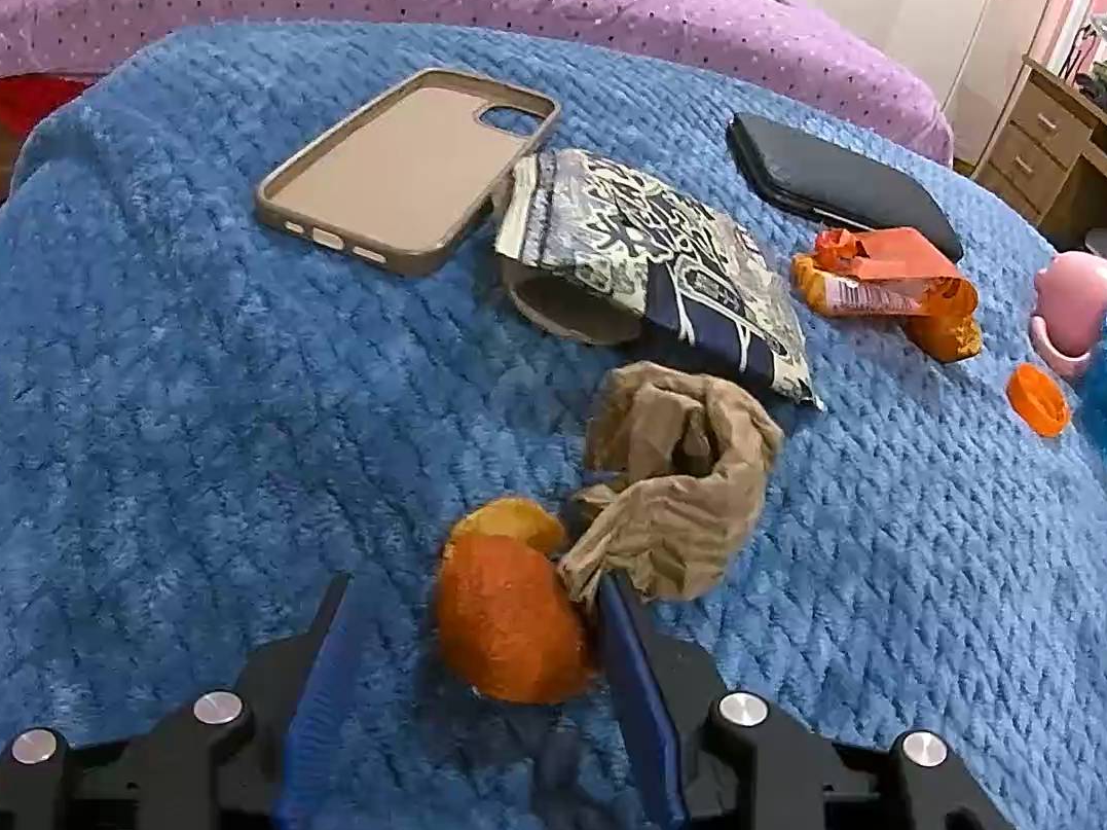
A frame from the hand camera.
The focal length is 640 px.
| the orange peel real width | 2.6 centimetres |
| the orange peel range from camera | 11.1 centimetres |
